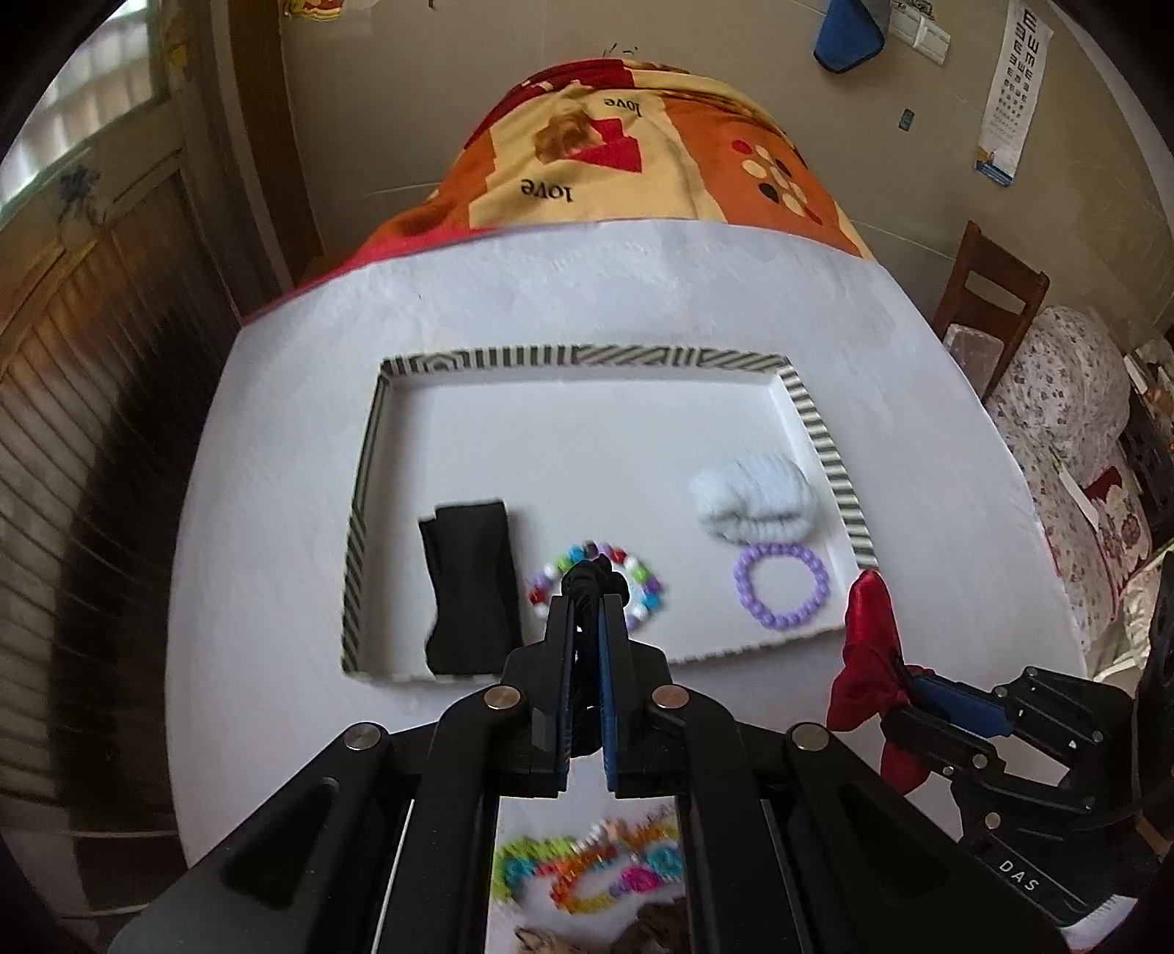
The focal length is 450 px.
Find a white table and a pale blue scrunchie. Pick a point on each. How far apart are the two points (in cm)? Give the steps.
White table: at (294, 514), depth ≈ 27.1 cm
Pale blue scrunchie: at (756, 496), depth ≈ 27.3 cm
Gap in the image plane ≈ 31.5 cm
Depth gap = 27.3 − 27.1 = 0.2 cm
Straight-line distance = √(gap in the image plane² + depth gap²) = √(31.5² + 0.2²) = 31.5 cm
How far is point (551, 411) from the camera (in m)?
0.33
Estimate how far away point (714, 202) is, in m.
0.40
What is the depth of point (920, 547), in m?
0.31
